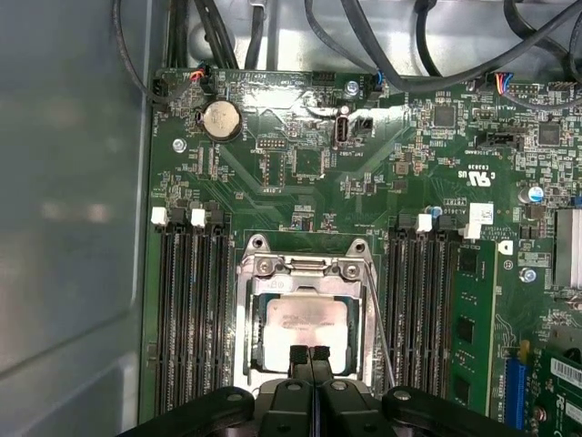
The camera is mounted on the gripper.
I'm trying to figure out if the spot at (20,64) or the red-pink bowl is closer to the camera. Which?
red-pink bowl not found

